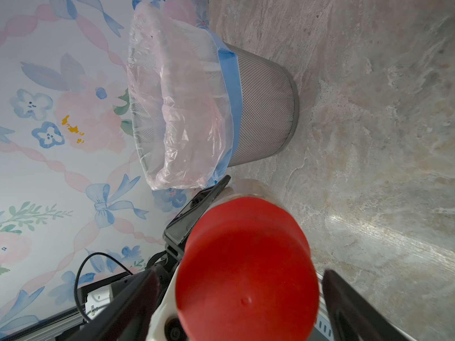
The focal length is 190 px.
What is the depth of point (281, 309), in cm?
7.9
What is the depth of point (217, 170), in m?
0.318
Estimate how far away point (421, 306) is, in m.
0.284
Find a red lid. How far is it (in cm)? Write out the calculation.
Position in the image: (247, 282)
Opposite edges: (178, 269), (314, 269)
Size in the image = 314 - 178 = 136 px
Physical size: about 5.8 cm
Distance from the camera = focal length * physical size / size in the image = 190 * 5.8 / 136 = 8.1 cm
